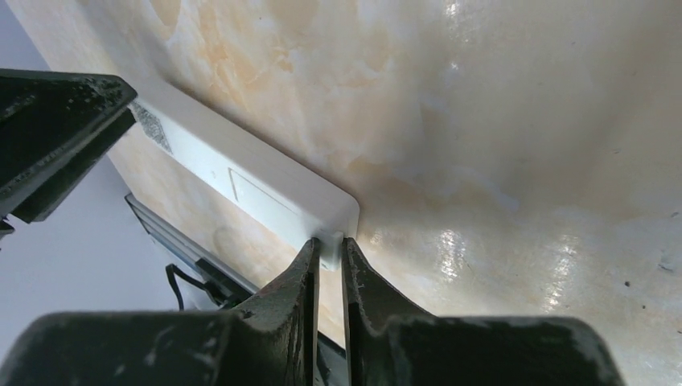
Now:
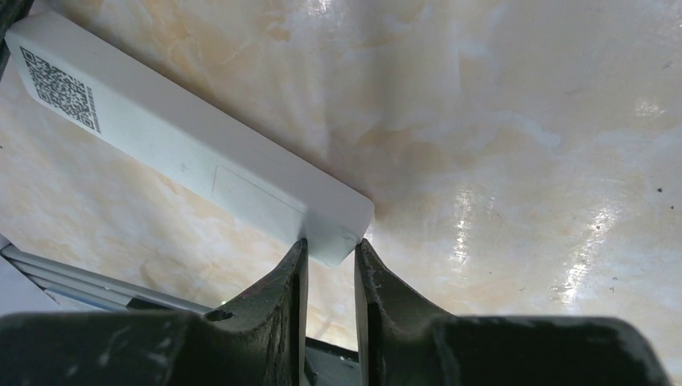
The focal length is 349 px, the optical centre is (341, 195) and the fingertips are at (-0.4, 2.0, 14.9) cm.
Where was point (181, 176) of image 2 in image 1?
[212, 181]
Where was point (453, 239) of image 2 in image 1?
[432, 278]
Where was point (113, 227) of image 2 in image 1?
[188, 196]
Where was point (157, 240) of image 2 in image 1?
[214, 215]
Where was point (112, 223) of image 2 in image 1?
[187, 193]
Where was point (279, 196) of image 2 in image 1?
[281, 201]
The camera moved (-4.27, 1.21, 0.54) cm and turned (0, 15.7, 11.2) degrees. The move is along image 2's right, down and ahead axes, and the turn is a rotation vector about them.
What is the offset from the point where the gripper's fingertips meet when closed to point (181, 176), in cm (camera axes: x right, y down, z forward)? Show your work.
In image 1: (212, 181)
Lens distortion: small
With the camera's turn undone = (212, 181) rotated by (0, -15.7, -11.2) degrees = (88, 219)
Disparity in x = 88 − 181 = -93 px
Pixels from centre = 88 − 341 = -253 px
Depth = (focal length × move right − pixels from centre × move ahead) / disparity = (349 × (-4.27) − (-253) × 0.54) / (-93) = (-1490.23 − (-136.62)) / (-93) = -1353.61 / (-93) = 14.6 cm
Right of the camera = (x − centre x) × depth / focal length = (181 − 341) × 14.6 / 349 = -6.7 cm
Down from the camera = (y − centre y) × depth / focal length = (176 − 195) × 14.6 / 349 = -0.8 cm
From the fingertips = (right, down, depth) − fingertips = (-6.7, -0.8, 14.6) − (-0.4, 2.0, 14.9) = (-6.3, -2.8, -0.3) cm
Would the fingertips close on that exact spot? no
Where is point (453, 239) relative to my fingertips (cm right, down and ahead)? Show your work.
In image 1: (432, 278)
Lens distortion: small
With the camera's turn undone = (432, 278) rotated by (0, -15.7, -11.2) degrees = (349, 265)
Disparity in x = 349 − 453 = -104 px
Pixels from centre = 349 − 341 = 8 px
Depth = (focal length × move right − pixels from centre × move ahead) / disparity = (349 × (-4.27) − 8 × 0.54) / (-104) = (-1490.23 − 4.32) / (-104) = -1494.55 / (-104) = 14.4 cm
Right of the camera = (x − centre x) × depth / focal length = (453 − 341) × 14.4 / 349 = 4.6 cm
Down from the camera = (y − centre y) × depth / focal length = (239 − 195) × 14.4 / 349 = 1.8 cm
From the fingertips = (right, down, depth) − fingertips = (4.6, 1.8, 14.4) − (-0.4, 2.0, 14.9) = (5.0, -0.2, -0.5) cm
Would the fingertips close on that exact spot? no
